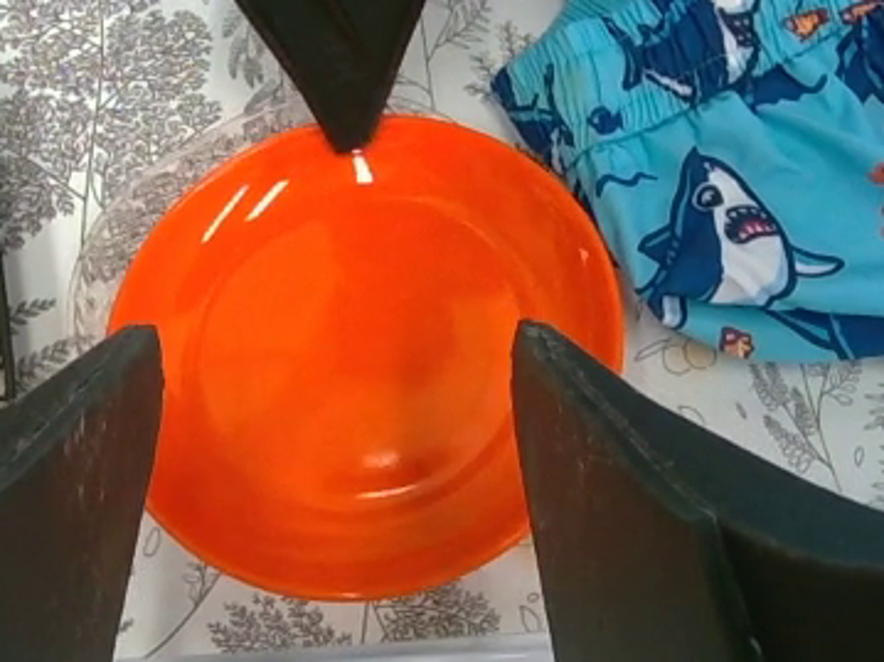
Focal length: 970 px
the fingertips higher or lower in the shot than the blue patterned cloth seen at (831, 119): Lower.
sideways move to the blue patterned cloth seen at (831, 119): 15 centimeters right.
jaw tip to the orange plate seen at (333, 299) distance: 15 centimeters.
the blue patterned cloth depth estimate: 29 centimeters.
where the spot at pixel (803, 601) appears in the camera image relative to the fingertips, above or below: Below.
